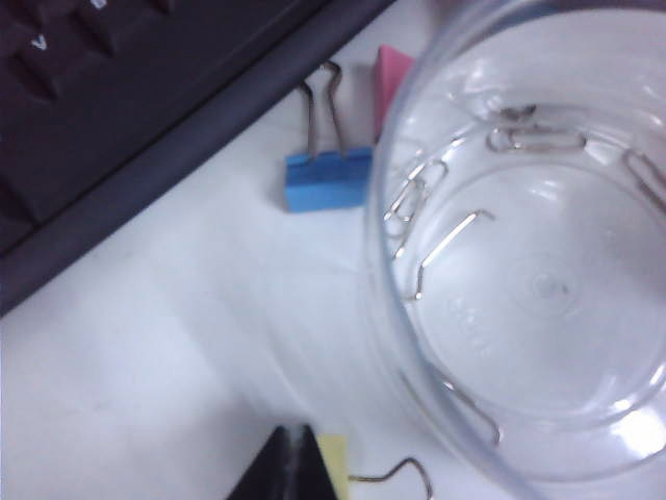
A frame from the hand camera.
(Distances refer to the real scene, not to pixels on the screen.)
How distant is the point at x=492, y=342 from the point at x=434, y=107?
6.6 centimeters
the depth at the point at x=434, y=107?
13.1 centimeters
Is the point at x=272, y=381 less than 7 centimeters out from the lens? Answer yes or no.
no
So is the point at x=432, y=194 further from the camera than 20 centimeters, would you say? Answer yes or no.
no
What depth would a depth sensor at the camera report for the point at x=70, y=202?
12.1 centimeters
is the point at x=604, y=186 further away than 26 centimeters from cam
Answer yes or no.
no
